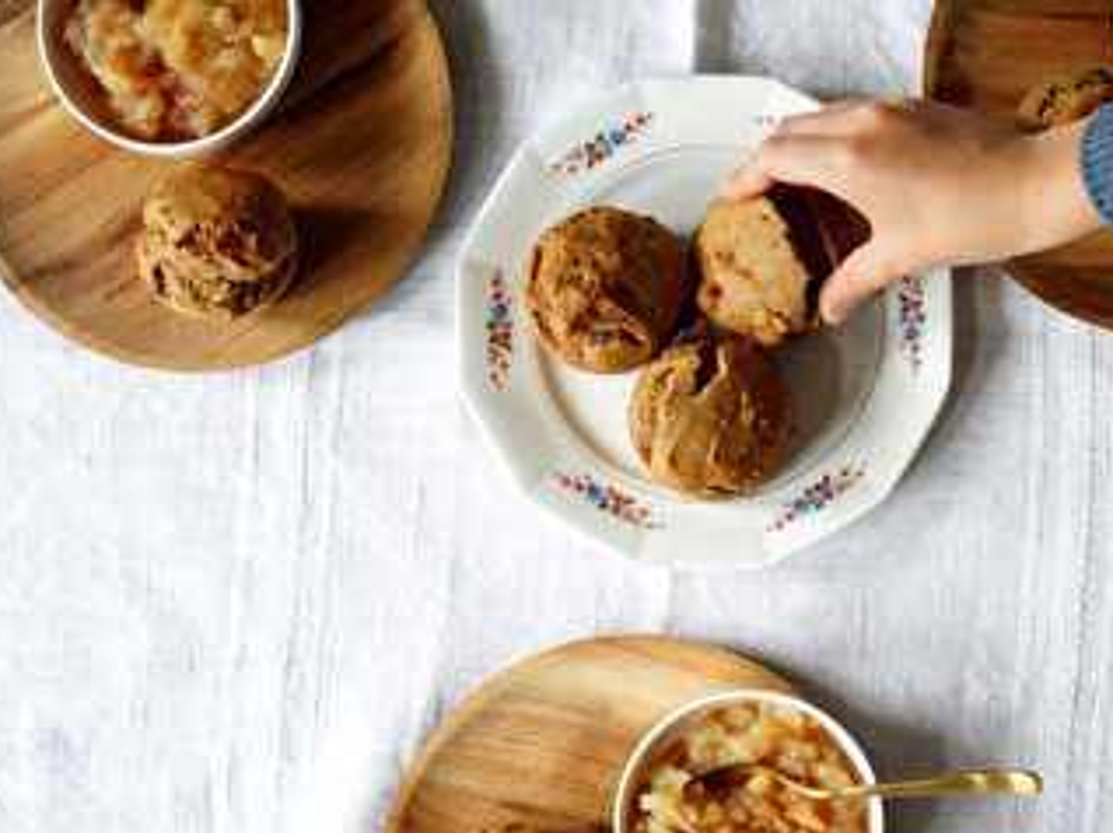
Question: Exceeds 3 centimeters in width: the muffin located at (771,260)? (Y/N)
Answer: Y

Question: From the camera, how far is the golden brown muffin located at (607,288)? Use centimetres. A rough figure will do.
Answer: 97

Question: The length of the gold spoon located at (887,789) is what? Use centimetres. A rough figure will do.
Answer: 14

Question: What does the golden brown muffin located at (607,288) measure across? Use centimetres. A rough figure will do.
Answer: 6

Question: What's the camera's distance to the white plate located at (589,411)? Use centimetres. A rough figure will do.
Answer: 102

Question: At what distance from the camera does the muffin located at (771,260) appear? Use centimetres. A rough figure will do.
Answer: 98

